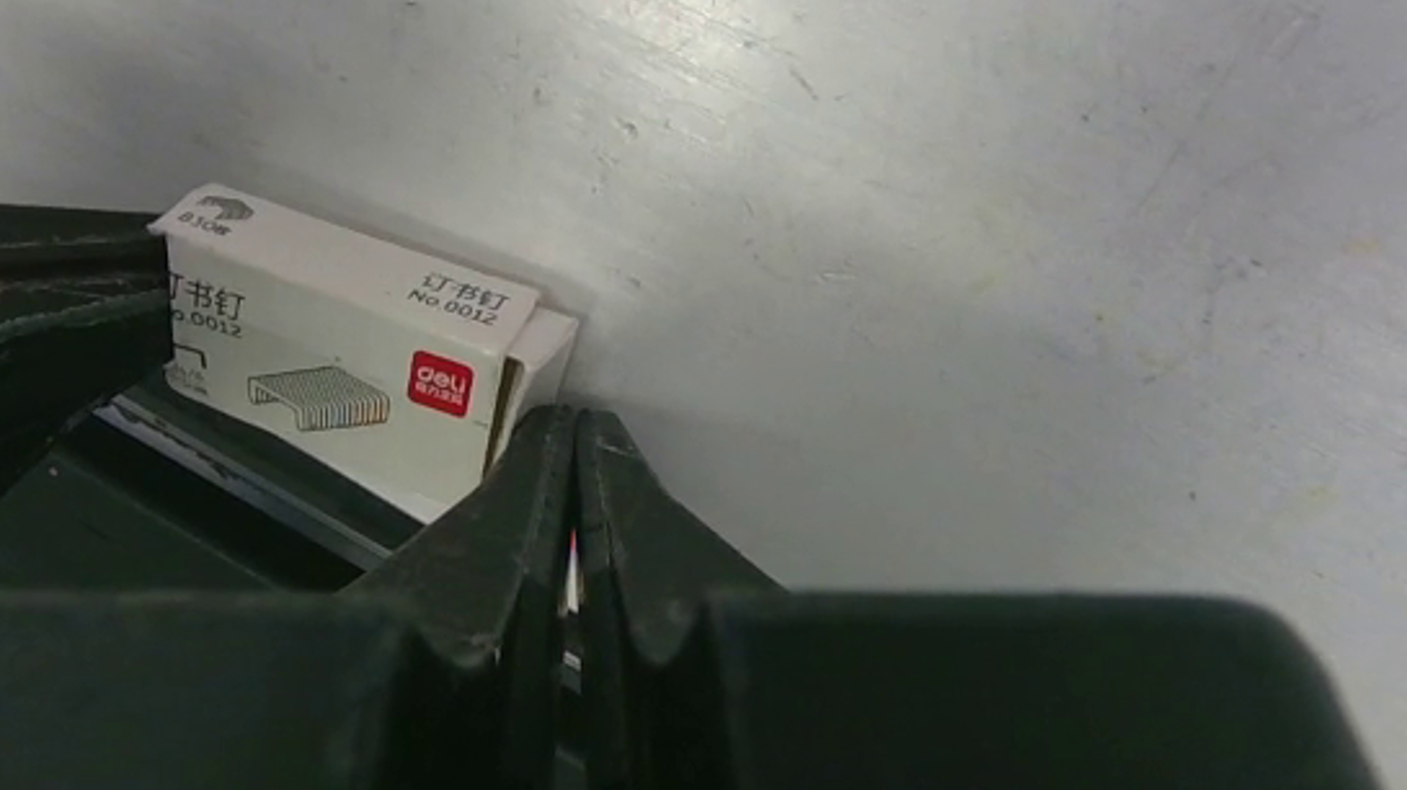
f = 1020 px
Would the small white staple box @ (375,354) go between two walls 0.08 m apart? yes
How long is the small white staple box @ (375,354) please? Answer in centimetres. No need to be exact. It comes to about 5 cm.
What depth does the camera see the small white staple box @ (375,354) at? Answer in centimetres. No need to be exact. The small white staple box @ (375,354) sits about 14 cm away.
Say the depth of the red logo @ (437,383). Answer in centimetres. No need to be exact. Somewhere near 14 cm.
